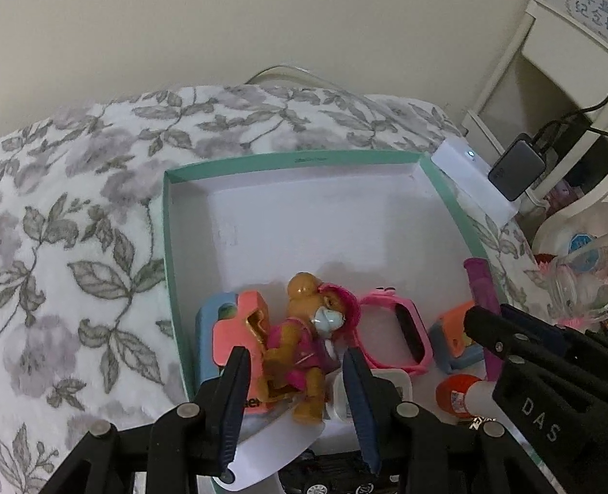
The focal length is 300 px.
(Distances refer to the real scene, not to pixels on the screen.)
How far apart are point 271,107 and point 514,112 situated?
507 millimetres

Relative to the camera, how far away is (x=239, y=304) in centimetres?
15.9

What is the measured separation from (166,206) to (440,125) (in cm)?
37.3

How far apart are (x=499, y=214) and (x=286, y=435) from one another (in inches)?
12.13

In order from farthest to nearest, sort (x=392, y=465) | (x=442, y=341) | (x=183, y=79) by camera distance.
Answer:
(x=183, y=79) → (x=442, y=341) → (x=392, y=465)

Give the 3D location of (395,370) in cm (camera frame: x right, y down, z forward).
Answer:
(4.7, 6.1, 13.5)

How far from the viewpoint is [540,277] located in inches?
10.43

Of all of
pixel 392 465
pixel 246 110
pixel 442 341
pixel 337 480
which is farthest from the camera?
pixel 246 110

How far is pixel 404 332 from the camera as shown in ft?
0.611

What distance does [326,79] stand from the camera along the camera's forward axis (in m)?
0.374

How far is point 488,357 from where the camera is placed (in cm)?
13.7

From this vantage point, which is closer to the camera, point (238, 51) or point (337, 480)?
point (337, 480)

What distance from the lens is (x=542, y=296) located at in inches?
9.88

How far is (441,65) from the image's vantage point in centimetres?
37.0

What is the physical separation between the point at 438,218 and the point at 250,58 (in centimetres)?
29.6

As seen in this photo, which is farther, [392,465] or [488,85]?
[488,85]

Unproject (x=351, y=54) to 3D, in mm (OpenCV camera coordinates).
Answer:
(66, -268, 345)

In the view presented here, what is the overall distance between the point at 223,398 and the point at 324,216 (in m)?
0.172

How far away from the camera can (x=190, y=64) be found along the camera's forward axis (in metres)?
0.306

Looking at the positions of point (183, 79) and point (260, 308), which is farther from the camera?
point (183, 79)

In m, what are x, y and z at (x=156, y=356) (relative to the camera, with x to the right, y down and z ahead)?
(-0.090, 0.065, 0.155)

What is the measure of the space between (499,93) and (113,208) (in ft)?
2.008

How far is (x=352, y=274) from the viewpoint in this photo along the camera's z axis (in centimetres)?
20.8
